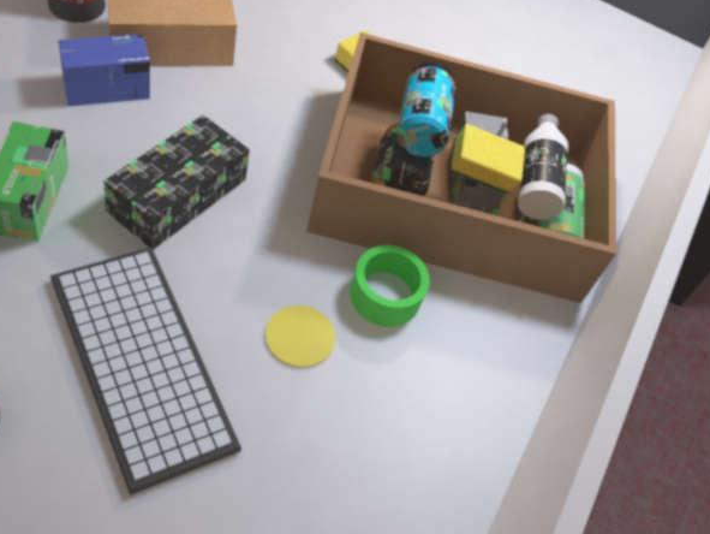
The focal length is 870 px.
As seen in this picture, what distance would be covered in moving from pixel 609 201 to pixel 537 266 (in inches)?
5.26

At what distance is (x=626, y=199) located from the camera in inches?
53.41

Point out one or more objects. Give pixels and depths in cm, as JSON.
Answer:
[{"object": "box", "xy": [105, 70], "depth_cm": 122.6}, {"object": "coaster", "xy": [300, 336], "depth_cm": 110.5}]

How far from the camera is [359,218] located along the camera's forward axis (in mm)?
1162

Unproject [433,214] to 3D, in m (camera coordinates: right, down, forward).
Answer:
(0.102, -0.068, 1.129)

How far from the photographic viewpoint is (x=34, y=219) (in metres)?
1.082

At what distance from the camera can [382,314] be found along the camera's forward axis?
1.118 m

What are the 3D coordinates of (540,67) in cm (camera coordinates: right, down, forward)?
(32.4, -34.8, 150.6)

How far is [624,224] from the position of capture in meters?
1.324

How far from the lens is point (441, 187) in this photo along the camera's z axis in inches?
51.06

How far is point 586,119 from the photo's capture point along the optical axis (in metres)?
1.329

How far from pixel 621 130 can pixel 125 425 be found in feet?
3.080

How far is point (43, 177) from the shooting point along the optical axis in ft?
3.571
